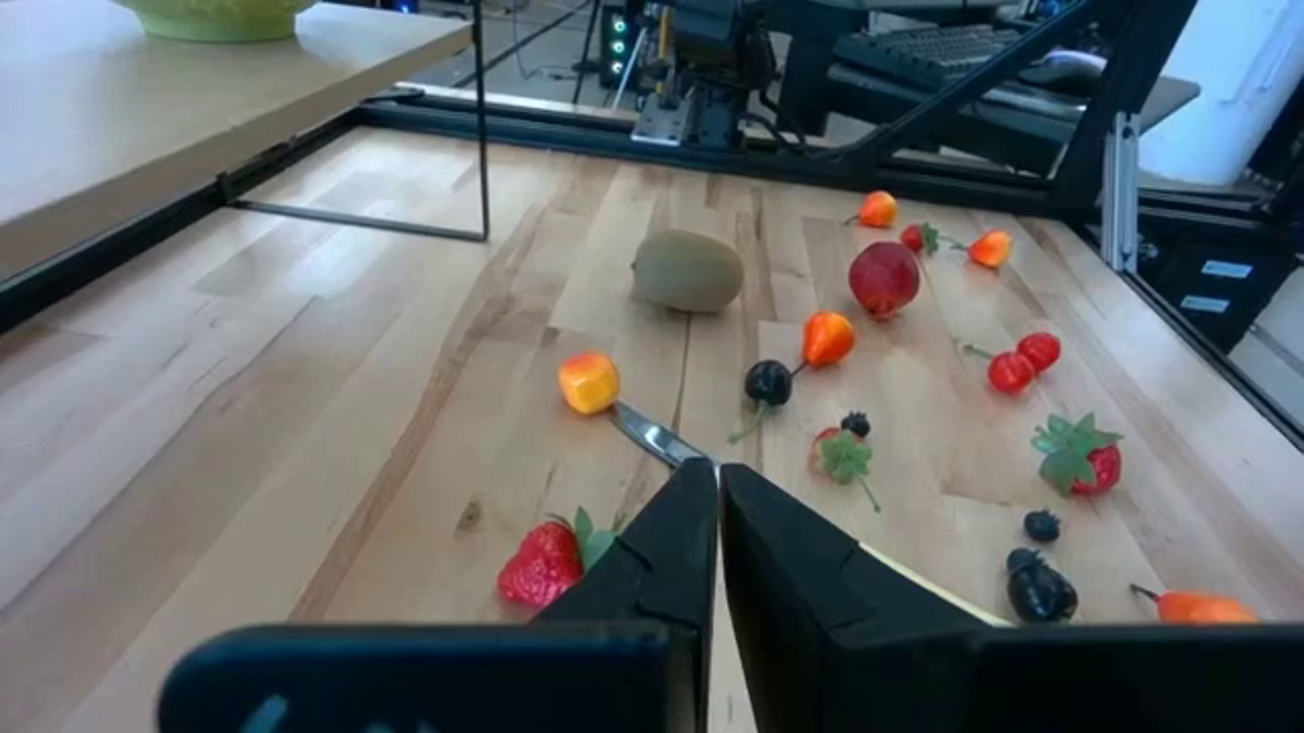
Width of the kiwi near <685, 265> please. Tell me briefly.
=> That'd be about 1.9 inches.
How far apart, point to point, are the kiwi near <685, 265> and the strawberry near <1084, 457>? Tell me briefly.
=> Around 9.4 inches.
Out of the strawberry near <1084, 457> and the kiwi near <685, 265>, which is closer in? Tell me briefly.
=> The strawberry, by the look of it.
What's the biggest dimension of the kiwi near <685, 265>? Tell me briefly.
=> That's around 2.7 inches.
